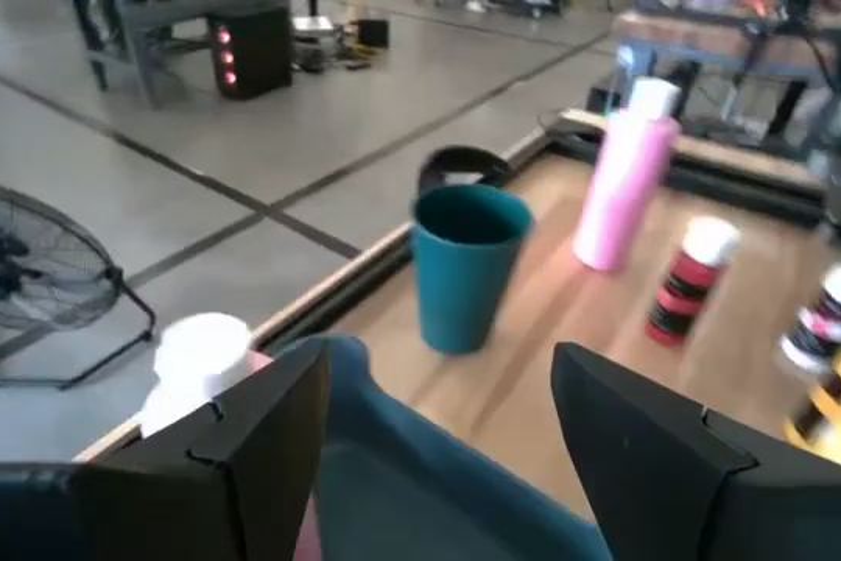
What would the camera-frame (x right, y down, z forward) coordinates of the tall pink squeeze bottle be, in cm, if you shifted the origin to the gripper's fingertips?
(17.9, -14.2, 27.9)

